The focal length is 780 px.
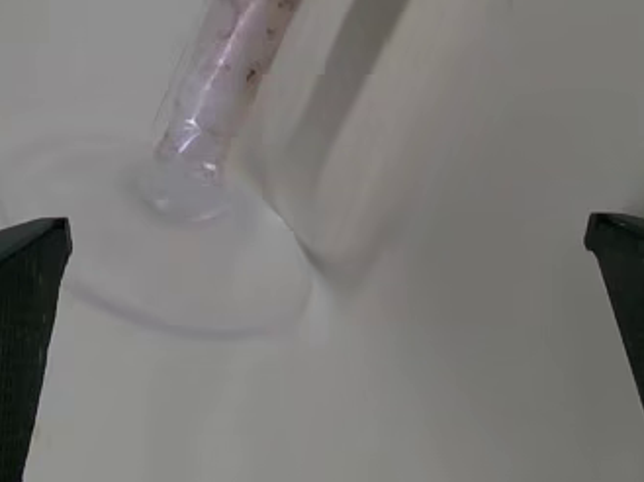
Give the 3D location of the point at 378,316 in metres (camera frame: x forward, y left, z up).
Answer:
(0.155, -0.011, -0.015)

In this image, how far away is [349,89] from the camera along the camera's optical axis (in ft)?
0.541

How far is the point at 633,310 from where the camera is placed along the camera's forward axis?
95 millimetres

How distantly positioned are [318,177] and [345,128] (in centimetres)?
1.3

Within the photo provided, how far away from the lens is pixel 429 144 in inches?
5.76

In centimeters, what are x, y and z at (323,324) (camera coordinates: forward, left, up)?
(16.8, 0.0, -1.8)

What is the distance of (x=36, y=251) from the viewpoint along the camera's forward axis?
8.7 cm

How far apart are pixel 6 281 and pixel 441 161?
88 millimetres

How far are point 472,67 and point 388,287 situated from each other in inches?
1.76

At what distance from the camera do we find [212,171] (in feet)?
0.486

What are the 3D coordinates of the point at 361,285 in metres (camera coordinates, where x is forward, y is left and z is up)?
(0.160, -0.008, -0.009)

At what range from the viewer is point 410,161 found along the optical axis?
0.150 meters

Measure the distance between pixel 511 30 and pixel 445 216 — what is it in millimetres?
35

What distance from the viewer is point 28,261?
8.4 cm

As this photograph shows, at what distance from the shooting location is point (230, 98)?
0.142 metres

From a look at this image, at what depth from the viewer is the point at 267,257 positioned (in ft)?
0.609
